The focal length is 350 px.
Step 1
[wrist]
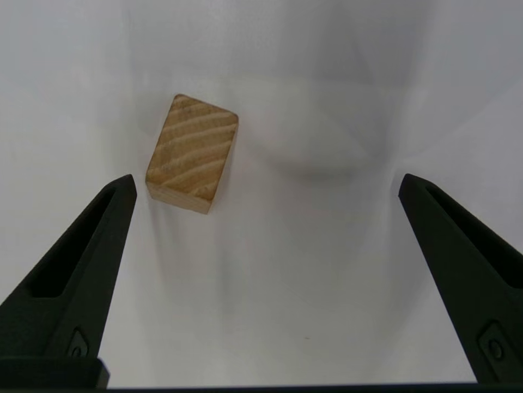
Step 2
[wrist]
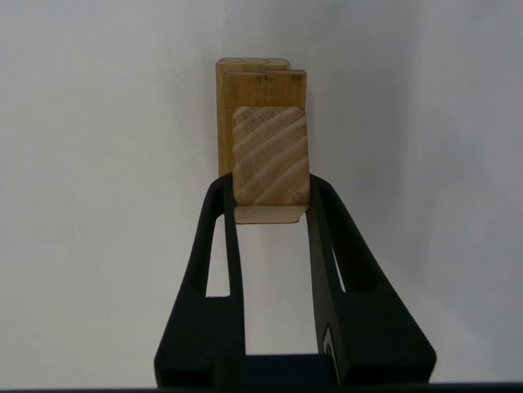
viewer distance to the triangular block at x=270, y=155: 4.4 inches
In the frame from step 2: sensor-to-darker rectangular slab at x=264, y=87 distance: 4.6 inches
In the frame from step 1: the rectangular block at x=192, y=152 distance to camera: 5.1 inches
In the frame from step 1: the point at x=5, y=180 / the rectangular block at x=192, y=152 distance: 3.9 inches
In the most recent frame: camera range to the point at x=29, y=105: 6.8 inches
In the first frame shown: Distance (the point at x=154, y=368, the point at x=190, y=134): 7.0 inches
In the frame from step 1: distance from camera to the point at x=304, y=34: 4.7 inches
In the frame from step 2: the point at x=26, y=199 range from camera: 7.7 inches
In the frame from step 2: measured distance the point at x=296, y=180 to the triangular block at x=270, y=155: 0.4 inches
